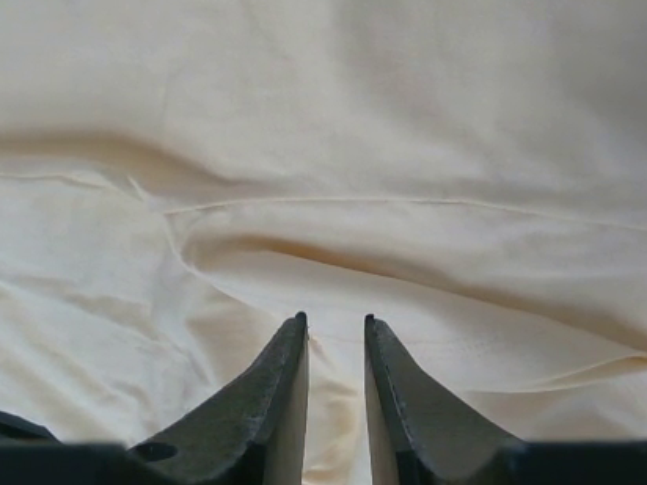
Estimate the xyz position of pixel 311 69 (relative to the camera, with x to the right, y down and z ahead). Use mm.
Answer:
(-4, -59, 211)

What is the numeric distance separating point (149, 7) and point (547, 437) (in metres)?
0.22

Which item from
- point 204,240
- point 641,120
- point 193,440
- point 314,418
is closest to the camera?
point 193,440

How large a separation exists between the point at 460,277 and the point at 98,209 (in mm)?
174

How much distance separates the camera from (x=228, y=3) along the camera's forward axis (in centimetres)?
20.8

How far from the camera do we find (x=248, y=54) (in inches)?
8.48

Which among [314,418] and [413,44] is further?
[314,418]

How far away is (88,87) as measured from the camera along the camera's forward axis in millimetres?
248

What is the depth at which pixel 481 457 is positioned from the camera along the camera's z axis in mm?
71

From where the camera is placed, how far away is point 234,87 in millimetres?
224

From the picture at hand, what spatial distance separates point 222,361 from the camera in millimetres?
300

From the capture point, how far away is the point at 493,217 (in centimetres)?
21.2

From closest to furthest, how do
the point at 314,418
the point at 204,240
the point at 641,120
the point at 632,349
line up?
the point at 641,120 < the point at 632,349 < the point at 204,240 < the point at 314,418

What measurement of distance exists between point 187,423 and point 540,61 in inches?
5.78

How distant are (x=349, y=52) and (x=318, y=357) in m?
0.14

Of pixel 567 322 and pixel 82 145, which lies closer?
pixel 567 322

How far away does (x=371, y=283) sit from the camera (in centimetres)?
22.9

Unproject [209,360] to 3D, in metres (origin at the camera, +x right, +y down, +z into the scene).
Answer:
(-0.055, 0.057, 0.297)

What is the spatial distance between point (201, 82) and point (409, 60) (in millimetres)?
78

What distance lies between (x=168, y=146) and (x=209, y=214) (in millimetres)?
33

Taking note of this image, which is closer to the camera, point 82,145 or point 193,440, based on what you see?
point 193,440

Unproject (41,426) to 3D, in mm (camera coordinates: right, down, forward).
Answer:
(-210, 137, 459)

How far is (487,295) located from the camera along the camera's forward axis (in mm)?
215
